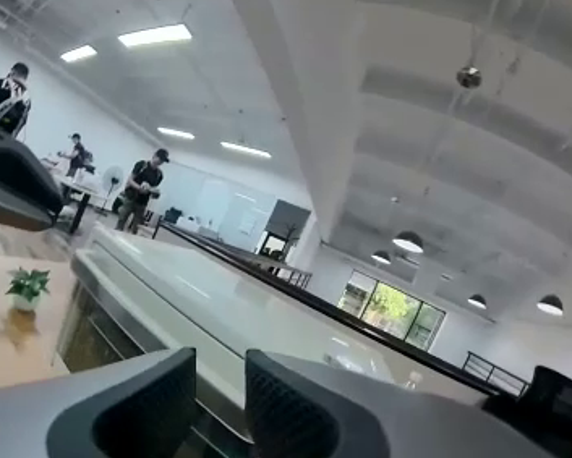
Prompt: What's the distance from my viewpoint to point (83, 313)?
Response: 0.26 metres

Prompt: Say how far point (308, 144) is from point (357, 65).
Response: 1.22 metres

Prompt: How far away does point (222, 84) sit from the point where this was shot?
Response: 3.70 metres

